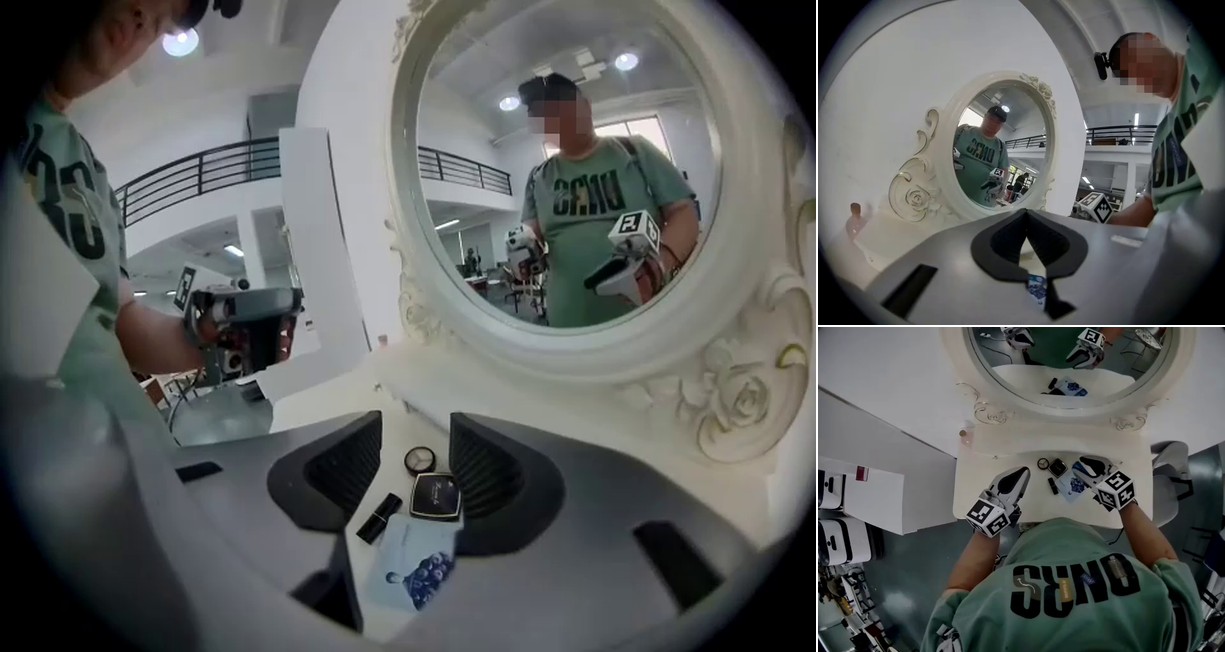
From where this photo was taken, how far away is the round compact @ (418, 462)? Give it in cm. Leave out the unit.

26

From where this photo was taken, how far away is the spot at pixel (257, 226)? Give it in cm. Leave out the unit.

231

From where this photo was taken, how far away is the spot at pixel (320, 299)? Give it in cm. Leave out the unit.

88

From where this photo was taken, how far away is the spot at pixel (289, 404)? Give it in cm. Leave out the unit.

47

